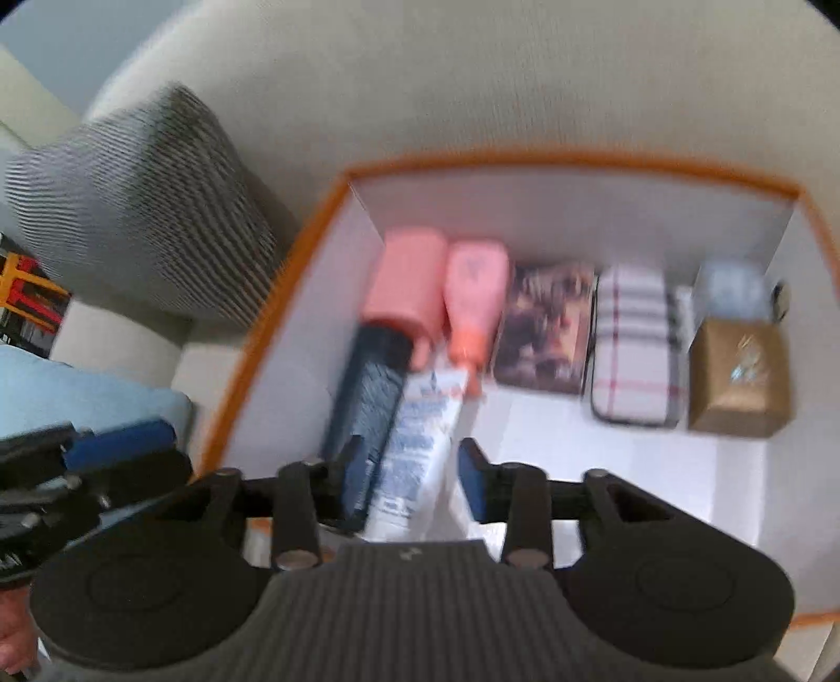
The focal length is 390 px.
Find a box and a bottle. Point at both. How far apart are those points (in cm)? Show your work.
Box: at (739, 394), depth ≈ 16.3 cm
Bottle: at (479, 266), depth ≈ 26.1 cm
Offset in the image plane ≈ 15.9 cm
Depth offset = 26.1 − 16.3 = 9.8 cm
Distance = √(offset in the image plane² + depth offset²) = √(15.9² + 9.8²) = 18.7 cm
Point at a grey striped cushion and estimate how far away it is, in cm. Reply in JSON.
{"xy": [141, 206], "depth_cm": 21.0}
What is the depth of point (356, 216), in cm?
26.2
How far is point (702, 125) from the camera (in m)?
0.145
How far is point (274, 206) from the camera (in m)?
0.305
